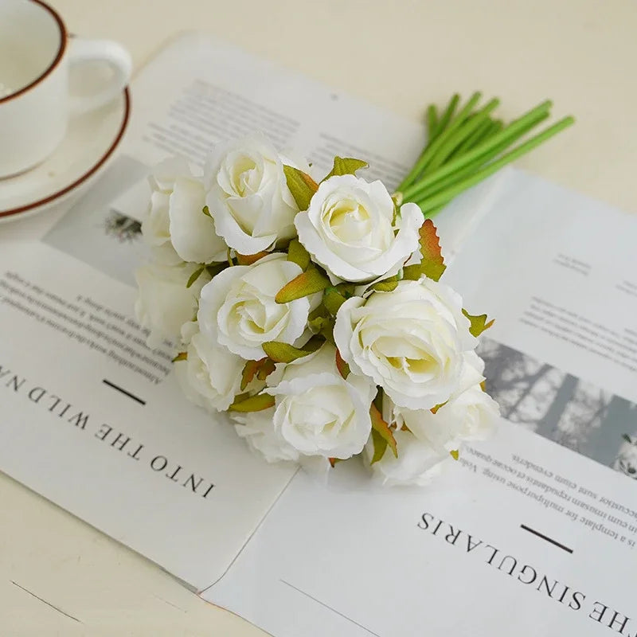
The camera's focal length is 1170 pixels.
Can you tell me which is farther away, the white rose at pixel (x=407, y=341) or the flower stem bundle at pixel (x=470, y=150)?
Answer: flower stem bundle
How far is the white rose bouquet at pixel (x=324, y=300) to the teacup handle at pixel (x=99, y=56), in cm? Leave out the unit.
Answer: 20.4
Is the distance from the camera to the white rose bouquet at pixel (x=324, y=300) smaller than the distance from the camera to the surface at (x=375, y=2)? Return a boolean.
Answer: True
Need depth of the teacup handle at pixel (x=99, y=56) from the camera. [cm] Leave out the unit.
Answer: 55.4
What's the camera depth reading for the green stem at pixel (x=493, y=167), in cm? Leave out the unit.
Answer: 57.3
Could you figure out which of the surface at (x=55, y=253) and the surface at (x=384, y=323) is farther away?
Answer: surface at (x=55, y=253)
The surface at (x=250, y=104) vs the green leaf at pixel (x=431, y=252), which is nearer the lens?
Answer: green leaf at pixel (x=431, y=252)
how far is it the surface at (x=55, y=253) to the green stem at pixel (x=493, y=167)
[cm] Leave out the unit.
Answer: 21.5
